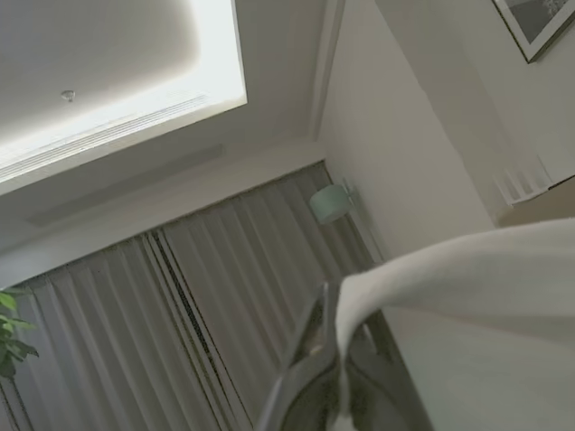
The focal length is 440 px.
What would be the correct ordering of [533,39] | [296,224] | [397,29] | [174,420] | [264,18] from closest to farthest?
1. [533,39]
2. [397,29]
3. [264,18]
4. [174,420]
5. [296,224]

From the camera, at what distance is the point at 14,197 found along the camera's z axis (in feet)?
10.042

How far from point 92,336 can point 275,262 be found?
148.6 cm

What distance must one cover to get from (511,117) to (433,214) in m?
0.633

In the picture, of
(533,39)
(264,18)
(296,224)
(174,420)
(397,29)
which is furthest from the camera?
(296,224)

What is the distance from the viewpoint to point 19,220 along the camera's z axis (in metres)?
3.350

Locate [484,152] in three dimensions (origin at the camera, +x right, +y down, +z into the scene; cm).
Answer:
(83.8, -27.3, 183.1)

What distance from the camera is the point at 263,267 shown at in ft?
11.805

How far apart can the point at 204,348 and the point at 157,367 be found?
0.369 metres

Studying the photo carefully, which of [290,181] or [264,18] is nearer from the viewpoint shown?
[264,18]

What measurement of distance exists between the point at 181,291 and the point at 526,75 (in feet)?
9.241

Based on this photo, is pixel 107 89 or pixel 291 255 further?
pixel 291 255

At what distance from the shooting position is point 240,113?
3233mm

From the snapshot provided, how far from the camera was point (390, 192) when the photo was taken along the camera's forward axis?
2720 mm

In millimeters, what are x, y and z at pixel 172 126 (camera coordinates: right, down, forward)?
(-731, -565, 3019)

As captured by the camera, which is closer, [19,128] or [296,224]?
[19,128]

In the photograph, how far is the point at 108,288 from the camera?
3.536 meters

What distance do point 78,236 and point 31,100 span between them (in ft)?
4.443

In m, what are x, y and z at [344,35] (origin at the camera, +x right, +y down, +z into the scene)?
(0.320, -0.979, 2.487)

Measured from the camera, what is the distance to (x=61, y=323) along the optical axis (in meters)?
3.449

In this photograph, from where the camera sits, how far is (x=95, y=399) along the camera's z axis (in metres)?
3.297

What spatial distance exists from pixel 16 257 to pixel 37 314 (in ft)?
1.564

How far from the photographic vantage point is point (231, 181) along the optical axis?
376.5 cm
